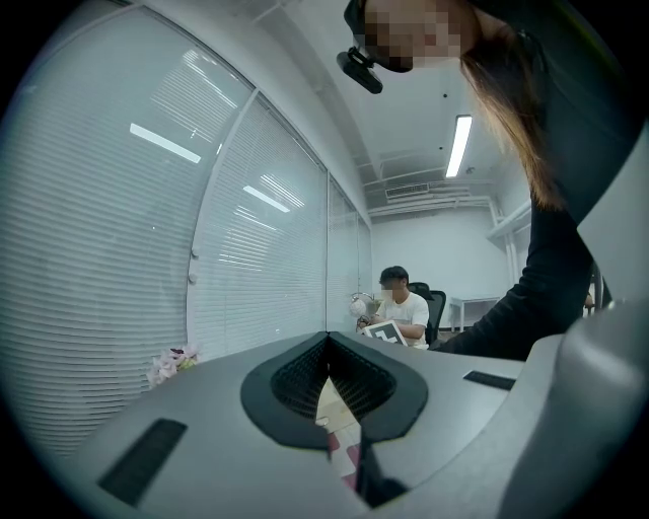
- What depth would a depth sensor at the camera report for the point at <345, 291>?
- ~1.8 meters.
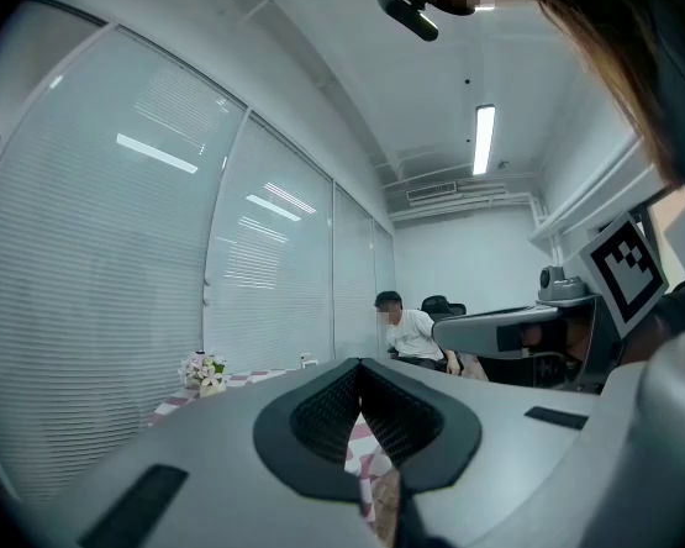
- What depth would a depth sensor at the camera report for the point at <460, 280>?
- ~3.2 meters.
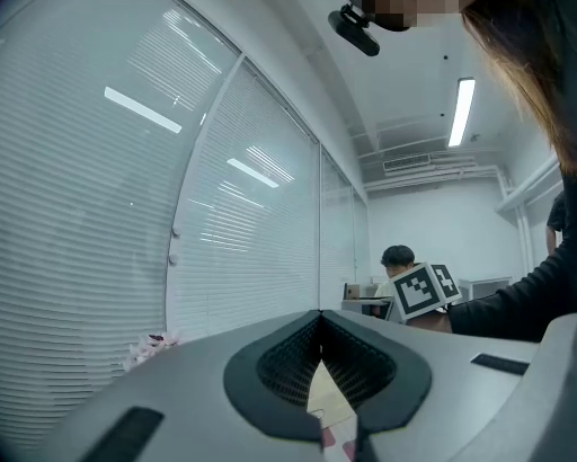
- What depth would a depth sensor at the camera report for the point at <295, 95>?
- ~1.3 meters.
